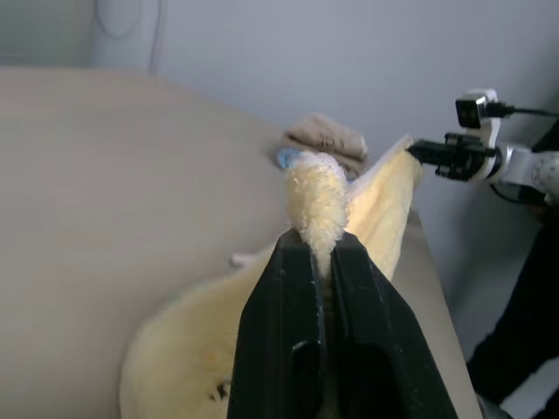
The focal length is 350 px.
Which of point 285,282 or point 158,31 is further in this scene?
point 158,31

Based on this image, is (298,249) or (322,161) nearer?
(298,249)

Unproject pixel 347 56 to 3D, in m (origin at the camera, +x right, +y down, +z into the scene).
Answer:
(0.171, -0.391, 0.857)

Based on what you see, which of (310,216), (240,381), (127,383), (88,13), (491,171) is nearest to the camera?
(240,381)

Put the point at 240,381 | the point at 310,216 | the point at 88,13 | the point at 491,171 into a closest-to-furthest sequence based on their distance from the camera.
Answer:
the point at 240,381, the point at 310,216, the point at 491,171, the point at 88,13

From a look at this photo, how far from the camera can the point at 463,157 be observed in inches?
17.48

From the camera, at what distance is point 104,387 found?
7.24 inches

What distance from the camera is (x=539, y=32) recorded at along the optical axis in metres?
0.80

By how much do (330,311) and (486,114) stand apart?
480 mm

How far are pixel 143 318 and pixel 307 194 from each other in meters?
0.19

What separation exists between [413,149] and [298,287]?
41.6cm

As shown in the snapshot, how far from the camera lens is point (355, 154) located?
1.956ft

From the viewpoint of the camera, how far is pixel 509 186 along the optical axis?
508 millimetres

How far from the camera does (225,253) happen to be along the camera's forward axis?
32.8cm

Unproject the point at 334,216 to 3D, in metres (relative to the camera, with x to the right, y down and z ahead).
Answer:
(0.013, 0.001, 0.084)

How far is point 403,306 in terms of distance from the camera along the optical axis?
0.07 meters

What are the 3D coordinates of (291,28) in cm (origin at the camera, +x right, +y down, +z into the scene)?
(3.1, -46.8, 86.7)

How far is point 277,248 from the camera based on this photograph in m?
0.08

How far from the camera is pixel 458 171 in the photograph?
17.72 inches

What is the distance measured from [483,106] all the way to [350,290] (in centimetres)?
47.7

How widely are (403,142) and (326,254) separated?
1.369 feet

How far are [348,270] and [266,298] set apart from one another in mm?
18
